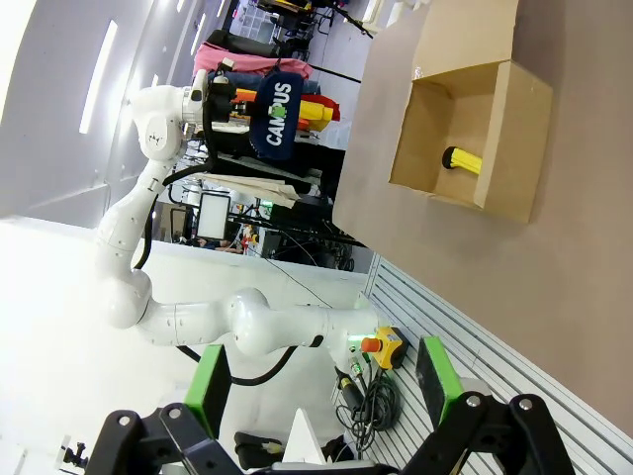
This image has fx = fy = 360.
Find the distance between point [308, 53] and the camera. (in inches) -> Looks like 246.7 in.
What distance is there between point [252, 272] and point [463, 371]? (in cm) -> They're about 143.0 cm apart.
